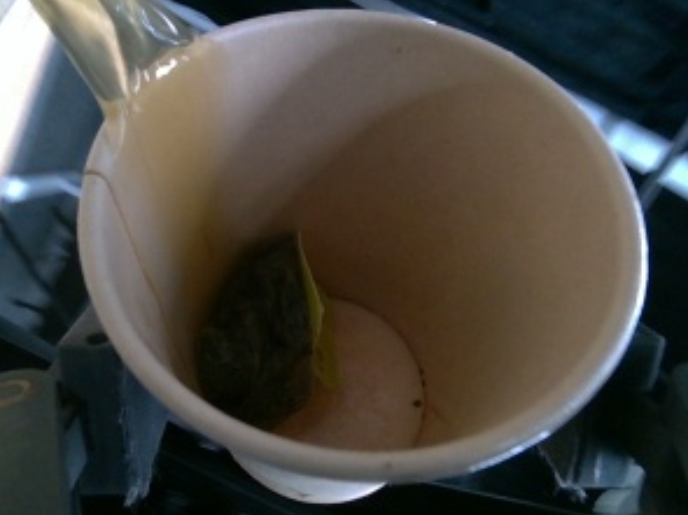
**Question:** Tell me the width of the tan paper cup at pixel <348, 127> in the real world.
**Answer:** Just about 6.9 centimeters.

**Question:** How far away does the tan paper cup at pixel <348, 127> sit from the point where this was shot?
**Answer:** It's roughly 10.0 centimeters from the lens.

